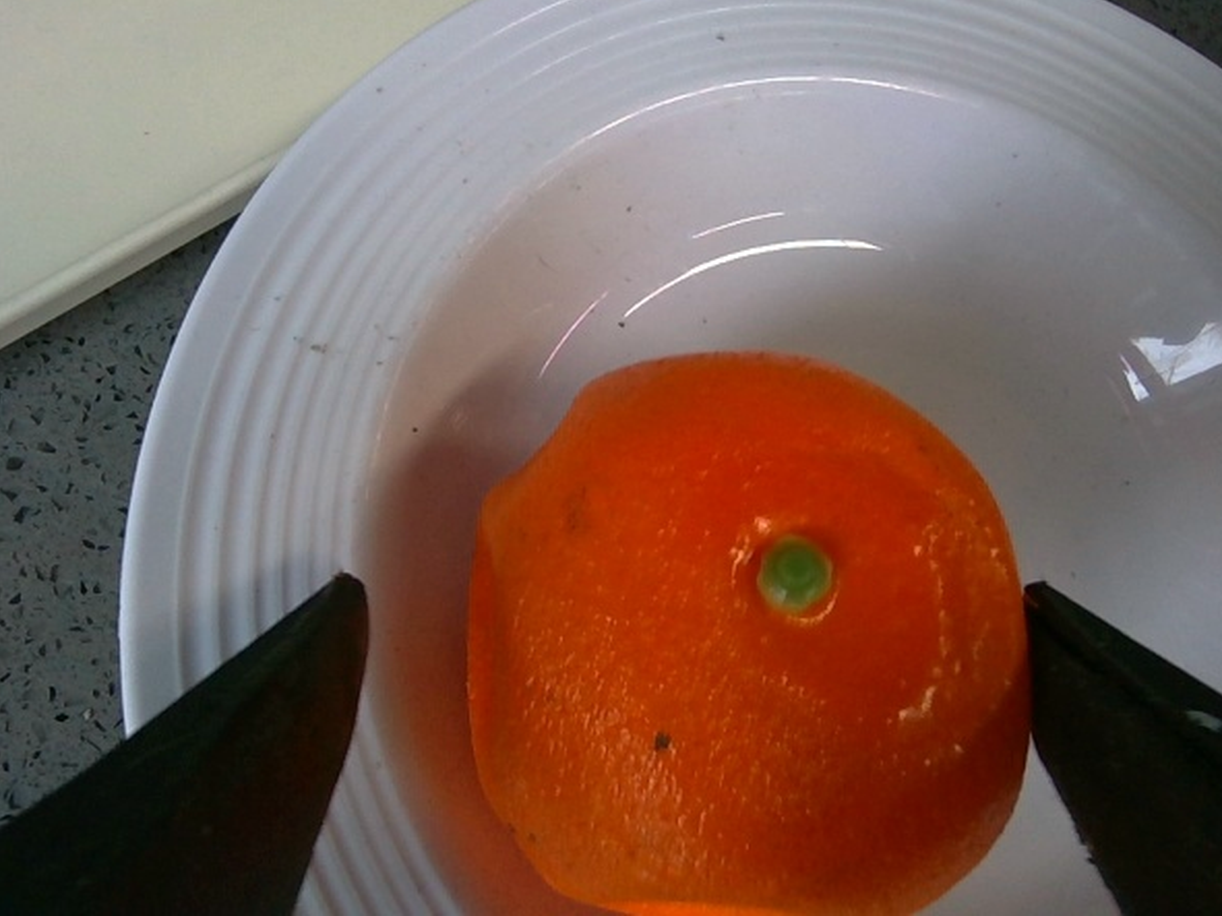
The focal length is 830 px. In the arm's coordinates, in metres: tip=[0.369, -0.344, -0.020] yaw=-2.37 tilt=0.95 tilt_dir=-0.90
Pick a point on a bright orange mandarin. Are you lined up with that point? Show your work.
Bright orange mandarin: at (753, 710)
Going straight down, the gripper lands at: (678, 605)
Gap right in the picture ≈ 0.004 m
Gap up in the picture ≈ -0.013 m
Picture right, in the arm's axes = (cos(yaw), sin(yaw)) = (cos(-2.37), sin(-2.37)) = (-0.717, -0.697)
Picture up, in the arm's axes = (-sin(yaw), cos(yaw)) = (0.697, -0.717)
Move = gap right · picture right + gap up · picture up = 0.004 · (-0.717, -0.697) + (-0.013) · (0.697, -0.717) = (-0.012, 0.007) m
Goal = tip + move = (0.369, -0.344) + (-0.012, 0.007) = (0.357, -0.337) m
Length of the move = √((-0.012)² + 0.007²) = 0.014 m
Lined up (within 0.02 m)? 0.014 < 0.02, so yes
